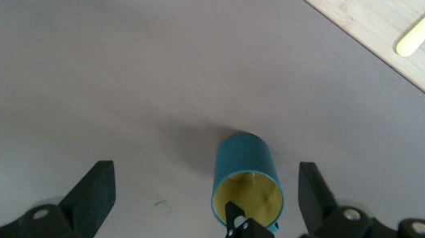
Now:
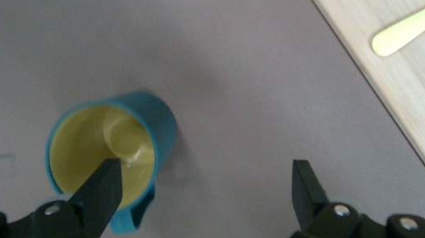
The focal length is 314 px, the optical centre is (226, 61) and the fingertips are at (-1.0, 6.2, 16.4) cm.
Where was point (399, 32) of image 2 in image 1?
[416, 35]
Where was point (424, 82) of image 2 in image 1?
out of view
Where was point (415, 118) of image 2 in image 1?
out of view
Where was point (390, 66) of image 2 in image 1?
[414, 60]
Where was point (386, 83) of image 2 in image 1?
[413, 73]
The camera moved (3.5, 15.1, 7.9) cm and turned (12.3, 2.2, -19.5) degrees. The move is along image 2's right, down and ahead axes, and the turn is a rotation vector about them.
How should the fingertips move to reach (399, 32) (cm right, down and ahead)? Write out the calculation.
Match in image 1: (416, 35)
Lens distortion: small
Corrected for the turn = (416, 35) rotated by (-12.3, -2.2, 19.5) degrees = (391, 165)
Disparity in y = 165 - 32 = 133 px
Pixels from centre = 165 - 61 = 104 px
Depth = (focal length * move down - pixels from centre * move ahead) / disparity = (314 * 15.1 - 104 * 7.9) / 133 = (4741.4 - 821.6) / 133 = 3919.8 / 133 = 29.5 cm
Right of the camera = (x - centre x) * depth / focal length = (399 - 226) * 29.5 / 314 = 16.3 cm
Down from the camera = (y - centre y) * depth / focal length = (32 - 61) * 29.5 / 314 = -2.7 cm
Offset = (right, down, depth) - fingertips = (16.3, -2.7, 29.5) - (-1.0, 6.2, 16.4) = (17.3, -8.9, 13.1) cm
Between the fingers? no
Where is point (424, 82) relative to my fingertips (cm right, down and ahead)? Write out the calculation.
Match in image 1: out of view, so can't triangulate
Depth by eye ≈ 30.0 cm
Right of the camera ≈ 19.1 cm
Down from the camera ≈ 2.0 cm
Offset = (right, down, depth) - fingertips = (19.1, 2.0, 30.0) - (-1.0, 6.2, 16.4) = (20.1, -4.2, 13.6) cm
Between the fingers? no
